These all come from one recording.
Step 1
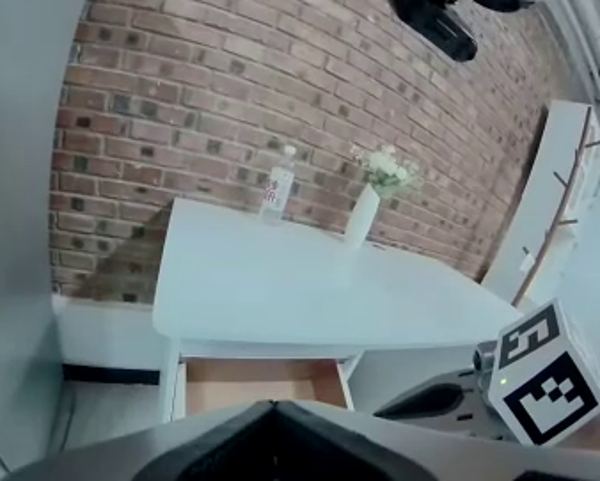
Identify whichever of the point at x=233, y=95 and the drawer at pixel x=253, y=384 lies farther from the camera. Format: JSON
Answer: {"result": "point at x=233, y=95"}
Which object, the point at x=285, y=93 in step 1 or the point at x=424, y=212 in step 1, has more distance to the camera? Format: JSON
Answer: {"result": "point at x=424, y=212 in step 1"}
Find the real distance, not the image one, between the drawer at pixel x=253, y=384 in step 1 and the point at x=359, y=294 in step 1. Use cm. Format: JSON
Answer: {"result_cm": 26.6}
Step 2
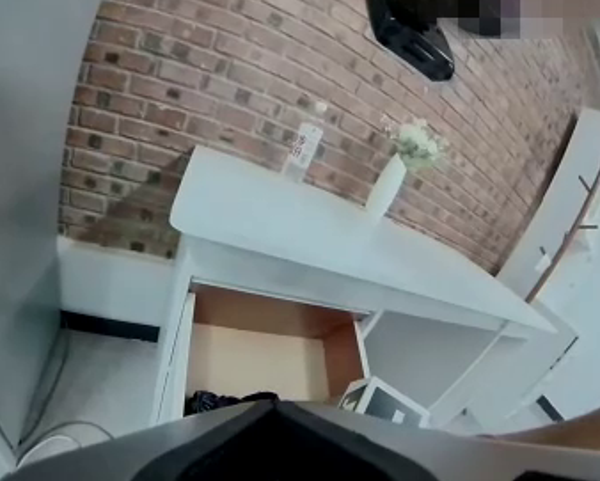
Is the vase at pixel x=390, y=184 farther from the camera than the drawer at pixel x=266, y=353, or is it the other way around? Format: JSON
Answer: {"result": "vase"}
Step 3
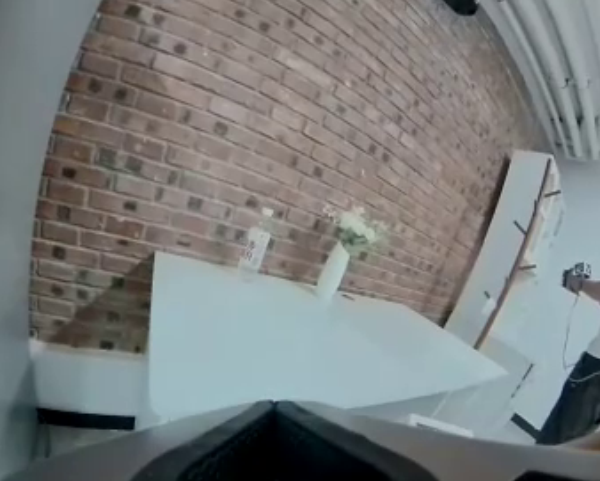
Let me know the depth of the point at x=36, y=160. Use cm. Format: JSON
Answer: {"result_cm": 42.2}
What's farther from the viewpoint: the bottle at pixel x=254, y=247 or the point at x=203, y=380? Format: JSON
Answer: {"result": "bottle at pixel x=254, y=247"}
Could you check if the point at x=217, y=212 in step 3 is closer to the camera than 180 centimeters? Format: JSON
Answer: {"result": true}
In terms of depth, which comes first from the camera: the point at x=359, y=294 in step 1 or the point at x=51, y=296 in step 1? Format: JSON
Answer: {"result": "point at x=359, y=294 in step 1"}
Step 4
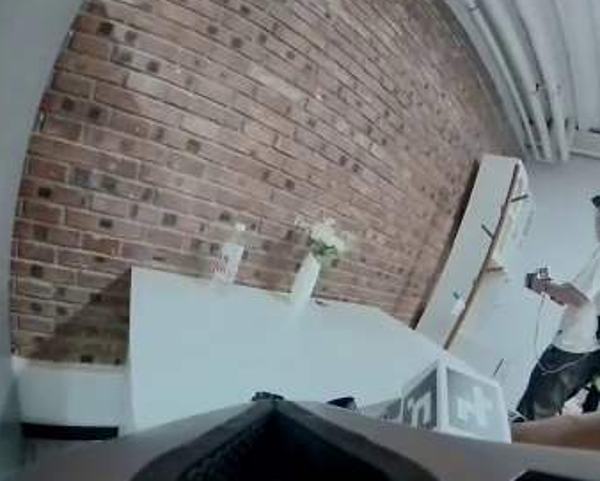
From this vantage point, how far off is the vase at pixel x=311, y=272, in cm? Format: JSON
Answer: {"result_cm": 91.5}
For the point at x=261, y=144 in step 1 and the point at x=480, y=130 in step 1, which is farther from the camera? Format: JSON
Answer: {"result": "point at x=480, y=130 in step 1"}
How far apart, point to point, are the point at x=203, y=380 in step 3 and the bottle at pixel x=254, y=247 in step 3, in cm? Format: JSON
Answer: {"result_cm": 47.0}
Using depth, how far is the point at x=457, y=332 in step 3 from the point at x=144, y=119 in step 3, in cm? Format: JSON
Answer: {"result_cm": 193.6}
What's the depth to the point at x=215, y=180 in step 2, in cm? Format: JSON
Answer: {"result_cm": 39.0}
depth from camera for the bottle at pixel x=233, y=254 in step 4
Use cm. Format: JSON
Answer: {"result_cm": 76.2}
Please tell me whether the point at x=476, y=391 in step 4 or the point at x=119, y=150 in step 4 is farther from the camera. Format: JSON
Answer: {"result": "point at x=119, y=150 in step 4"}
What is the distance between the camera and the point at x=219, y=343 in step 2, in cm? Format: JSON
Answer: {"result_cm": 39.3}
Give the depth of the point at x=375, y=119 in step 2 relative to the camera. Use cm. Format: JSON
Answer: {"result_cm": 85.3}
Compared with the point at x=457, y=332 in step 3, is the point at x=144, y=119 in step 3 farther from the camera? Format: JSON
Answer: {"result": false}
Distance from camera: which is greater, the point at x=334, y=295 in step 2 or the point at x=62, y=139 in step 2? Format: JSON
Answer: {"result": "point at x=62, y=139 in step 2"}
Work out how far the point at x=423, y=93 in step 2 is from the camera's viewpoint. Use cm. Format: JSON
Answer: {"result_cm": 86.4}
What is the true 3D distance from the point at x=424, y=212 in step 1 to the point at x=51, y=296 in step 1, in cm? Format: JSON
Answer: {"result_cm": 144.1}
